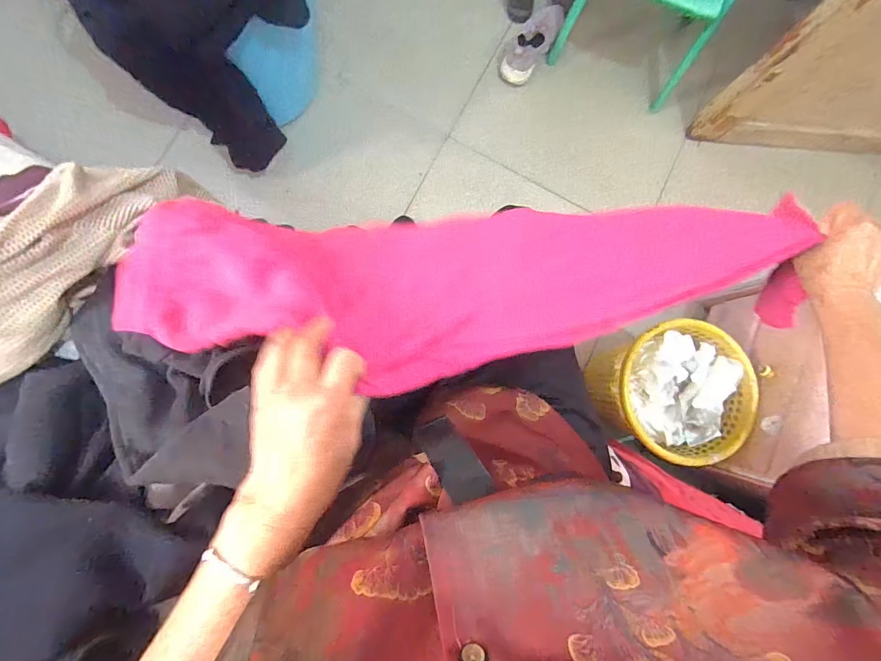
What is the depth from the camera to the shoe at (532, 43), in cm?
104.7
